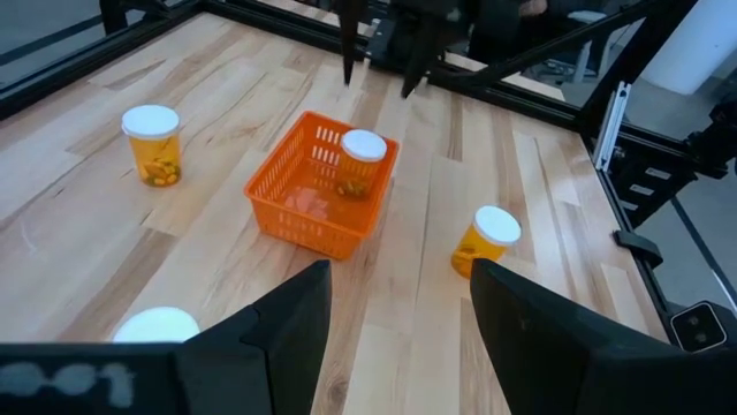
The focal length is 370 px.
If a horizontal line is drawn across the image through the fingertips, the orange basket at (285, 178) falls above it.
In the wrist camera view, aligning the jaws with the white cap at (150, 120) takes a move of 20.7 centimetres left and 1.9 centimetres up.
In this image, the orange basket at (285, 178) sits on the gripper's left.
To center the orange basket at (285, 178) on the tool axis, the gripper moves 10.1 centimetres left and 4.6 centimetres down.
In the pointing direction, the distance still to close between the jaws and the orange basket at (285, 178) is 28.2 centimetres.
